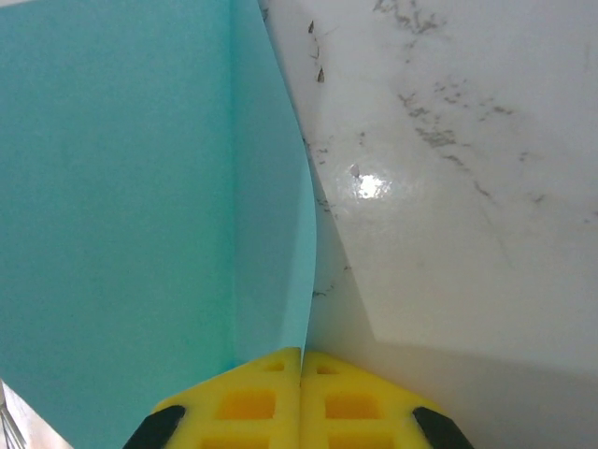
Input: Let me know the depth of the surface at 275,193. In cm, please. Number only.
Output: 9.1
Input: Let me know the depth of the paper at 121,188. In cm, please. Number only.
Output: 8.3
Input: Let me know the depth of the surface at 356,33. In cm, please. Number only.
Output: 7.1
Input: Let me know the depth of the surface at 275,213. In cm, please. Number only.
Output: 9.2
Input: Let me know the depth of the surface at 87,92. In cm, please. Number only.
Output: 7.5
